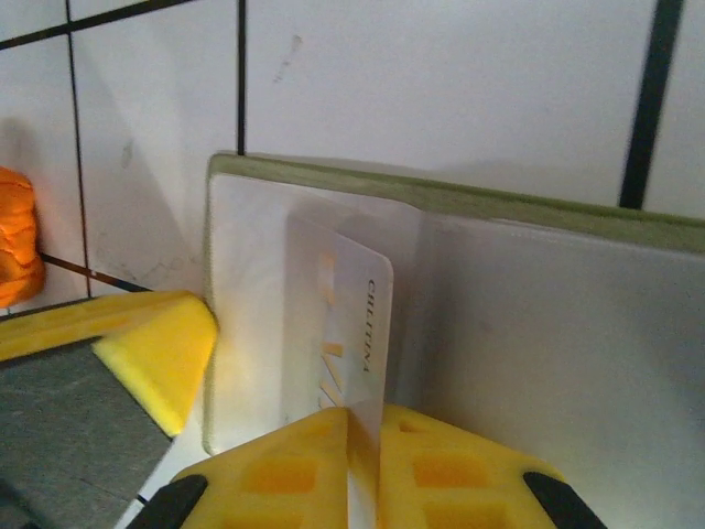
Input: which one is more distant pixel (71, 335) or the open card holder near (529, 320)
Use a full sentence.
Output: Of pixel (71, 335) and the open card holder near (529, 320), the camera is farther from pixel (71, 335).
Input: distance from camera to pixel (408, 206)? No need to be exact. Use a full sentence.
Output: In this image, the depth of pixel (408, 206) is roughly 10 centimeters.
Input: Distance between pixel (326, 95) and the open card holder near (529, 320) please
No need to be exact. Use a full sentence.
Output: From pixel (326, 95) to the open card holder near (529, 320) it is 7 centimeters.
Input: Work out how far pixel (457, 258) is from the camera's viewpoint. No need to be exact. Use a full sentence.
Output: In this image, the depth of pixel (457, 258) is roughly 9 centimeters.
